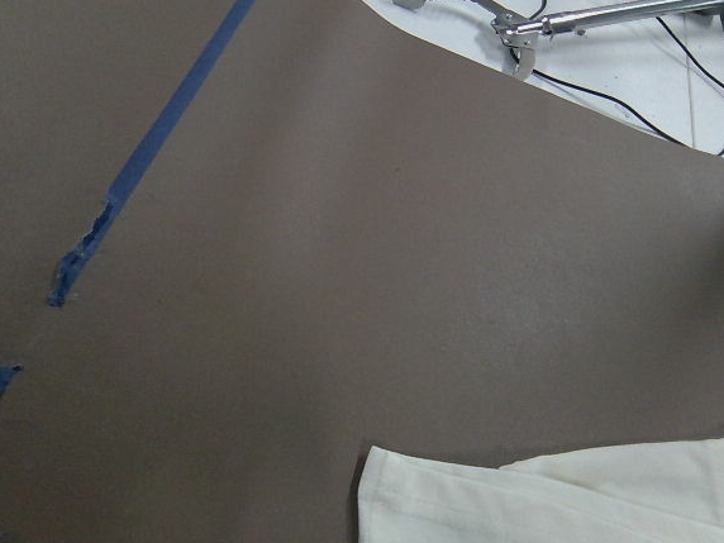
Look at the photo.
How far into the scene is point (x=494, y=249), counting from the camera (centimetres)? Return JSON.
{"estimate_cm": 31.7}
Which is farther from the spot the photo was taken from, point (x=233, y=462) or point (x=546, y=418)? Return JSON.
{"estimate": "point (x=546, y=418)"}
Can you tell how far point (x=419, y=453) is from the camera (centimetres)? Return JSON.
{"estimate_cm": 24.9}
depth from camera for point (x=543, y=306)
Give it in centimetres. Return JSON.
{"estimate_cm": 30.6}
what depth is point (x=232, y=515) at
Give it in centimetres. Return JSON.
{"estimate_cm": 21.8}
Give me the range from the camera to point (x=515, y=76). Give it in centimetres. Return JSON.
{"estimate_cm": 55.1}
